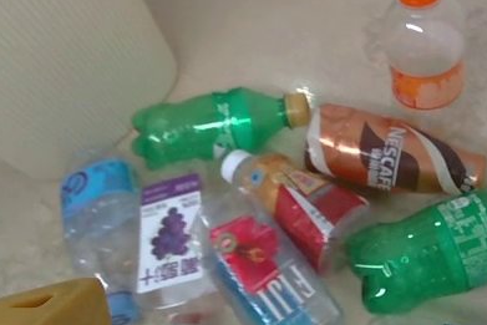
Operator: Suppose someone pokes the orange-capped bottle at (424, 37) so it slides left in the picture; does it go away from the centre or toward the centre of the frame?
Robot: toward the centre
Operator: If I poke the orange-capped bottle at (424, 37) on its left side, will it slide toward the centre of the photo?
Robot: no
